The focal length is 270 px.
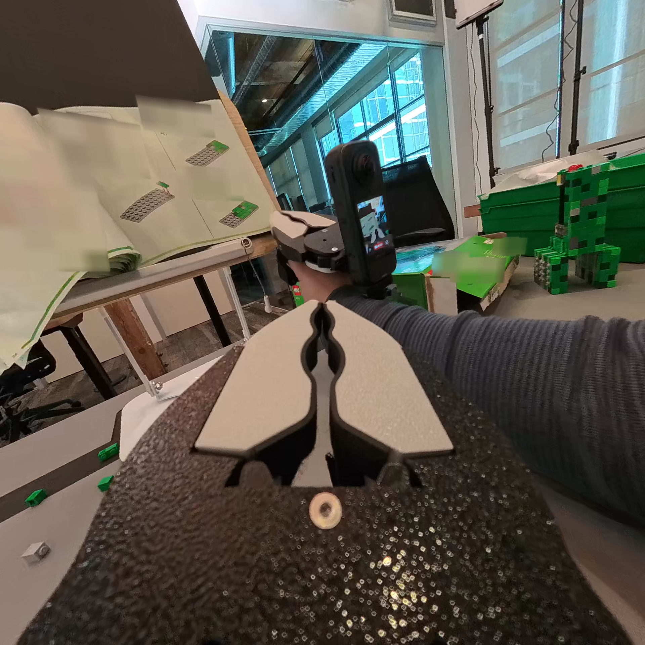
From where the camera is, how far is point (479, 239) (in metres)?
0.443

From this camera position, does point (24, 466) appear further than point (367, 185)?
Yes

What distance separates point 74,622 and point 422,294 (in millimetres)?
352

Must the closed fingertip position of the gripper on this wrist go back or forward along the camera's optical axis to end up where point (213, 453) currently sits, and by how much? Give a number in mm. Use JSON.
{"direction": "back", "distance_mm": 81}

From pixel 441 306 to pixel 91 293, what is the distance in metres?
0.370

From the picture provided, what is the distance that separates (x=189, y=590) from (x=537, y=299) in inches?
17.56

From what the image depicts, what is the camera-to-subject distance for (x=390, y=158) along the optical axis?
4914 mm

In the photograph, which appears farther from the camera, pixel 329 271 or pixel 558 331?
pixel 329 271

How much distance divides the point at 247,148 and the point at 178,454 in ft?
1.346

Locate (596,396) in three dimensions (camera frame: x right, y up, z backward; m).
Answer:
(0.124, -0.033, -0.123)

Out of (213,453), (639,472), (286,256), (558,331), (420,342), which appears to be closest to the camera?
(213,453)

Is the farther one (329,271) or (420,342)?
(329,271)

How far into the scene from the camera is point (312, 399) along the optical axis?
76mm

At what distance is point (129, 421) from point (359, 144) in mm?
392

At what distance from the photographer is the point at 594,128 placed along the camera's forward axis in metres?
2.842

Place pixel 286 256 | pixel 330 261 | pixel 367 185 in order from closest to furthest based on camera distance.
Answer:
pixel 367 185
pixel 330 261
pixel 286 256

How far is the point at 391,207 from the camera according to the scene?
128.7cm

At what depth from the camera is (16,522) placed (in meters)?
0.232

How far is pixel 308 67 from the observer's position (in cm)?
394.1

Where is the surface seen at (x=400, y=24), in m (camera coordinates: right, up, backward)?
(0.844, 3.222, -2.925)

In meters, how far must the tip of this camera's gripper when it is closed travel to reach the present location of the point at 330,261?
0.114

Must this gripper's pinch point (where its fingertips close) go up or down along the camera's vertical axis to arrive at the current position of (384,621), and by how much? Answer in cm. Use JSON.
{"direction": "down", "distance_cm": 5.1}

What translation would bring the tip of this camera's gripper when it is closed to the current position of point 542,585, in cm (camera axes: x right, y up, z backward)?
(3.4, -4.9, 10.2)

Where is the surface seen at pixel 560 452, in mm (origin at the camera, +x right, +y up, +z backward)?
(117, -64, -133)

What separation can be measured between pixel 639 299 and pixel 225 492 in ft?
1.460

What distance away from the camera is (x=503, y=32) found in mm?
3125

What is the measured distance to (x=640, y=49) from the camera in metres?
2.448
